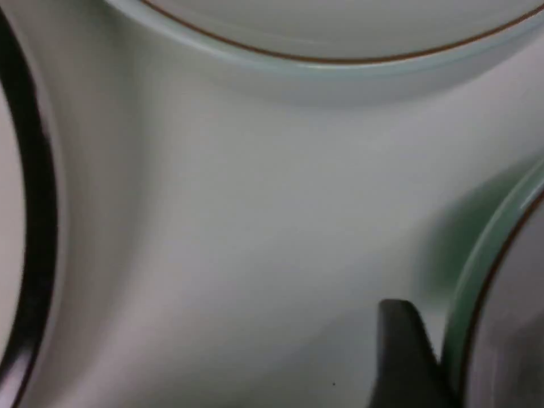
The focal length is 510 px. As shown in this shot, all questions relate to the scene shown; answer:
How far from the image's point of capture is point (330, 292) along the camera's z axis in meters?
0.129

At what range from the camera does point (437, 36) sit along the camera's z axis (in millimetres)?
125

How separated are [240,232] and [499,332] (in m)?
0.067

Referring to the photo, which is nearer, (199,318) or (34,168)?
(34,168)

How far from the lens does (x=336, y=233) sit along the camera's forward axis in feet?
0.423

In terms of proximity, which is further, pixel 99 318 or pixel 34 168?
pixel 99 318

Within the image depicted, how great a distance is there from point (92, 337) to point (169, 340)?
0.064 feet

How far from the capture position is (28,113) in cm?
11.0

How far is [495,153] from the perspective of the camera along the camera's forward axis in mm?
126

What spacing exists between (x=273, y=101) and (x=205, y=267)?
0.149 feet

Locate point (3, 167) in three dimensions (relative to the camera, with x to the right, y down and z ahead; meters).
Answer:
(-0.061, -0.008, 0.120)

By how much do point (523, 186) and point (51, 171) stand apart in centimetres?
11.0

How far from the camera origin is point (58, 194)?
11.5 cm

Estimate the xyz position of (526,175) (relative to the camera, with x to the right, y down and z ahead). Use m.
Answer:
(0.063, -0.007, 0.124)

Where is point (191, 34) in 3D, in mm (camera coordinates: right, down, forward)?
(-18, -39, 120)

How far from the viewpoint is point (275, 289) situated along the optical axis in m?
0.130

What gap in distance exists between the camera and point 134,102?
0.131 m

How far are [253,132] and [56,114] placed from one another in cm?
4.9

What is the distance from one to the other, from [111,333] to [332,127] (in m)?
0.077

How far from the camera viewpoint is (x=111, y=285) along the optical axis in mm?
133
